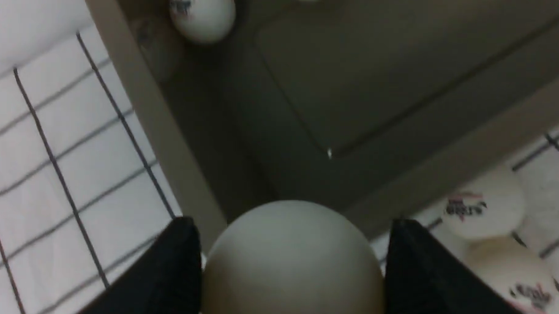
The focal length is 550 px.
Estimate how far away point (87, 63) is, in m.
0.36
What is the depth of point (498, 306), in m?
0.08
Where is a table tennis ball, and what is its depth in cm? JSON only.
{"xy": [293, 282], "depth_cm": 10.0}
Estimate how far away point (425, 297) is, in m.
0.09
